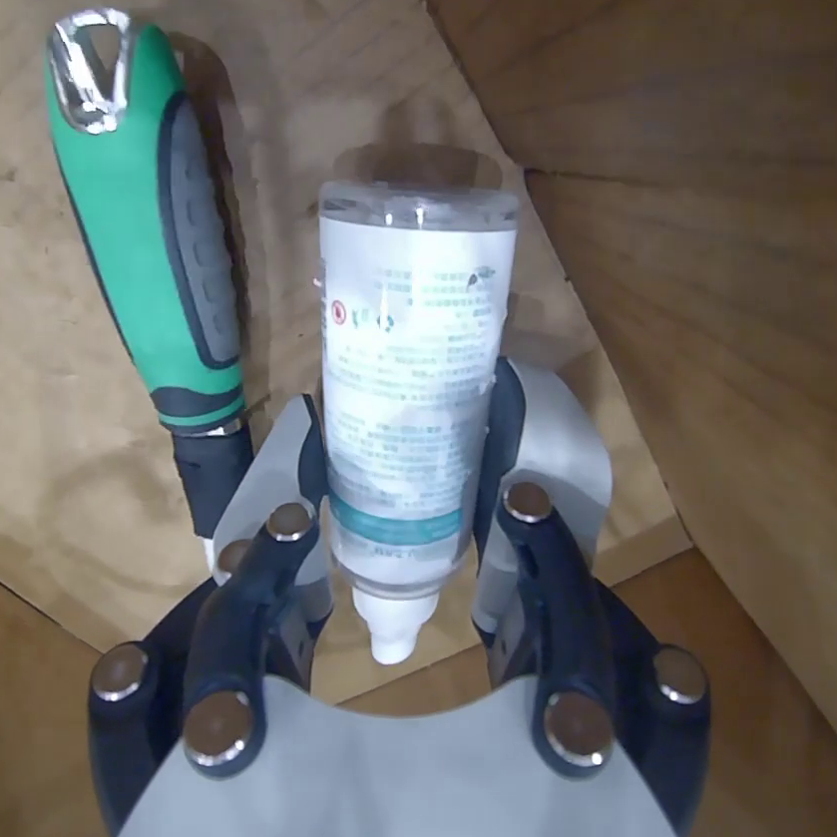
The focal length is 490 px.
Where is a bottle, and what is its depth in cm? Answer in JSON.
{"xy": [416, 268], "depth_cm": 8.2}
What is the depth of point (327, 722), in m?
0.06
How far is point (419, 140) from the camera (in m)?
0.11
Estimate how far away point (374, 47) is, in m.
0.10
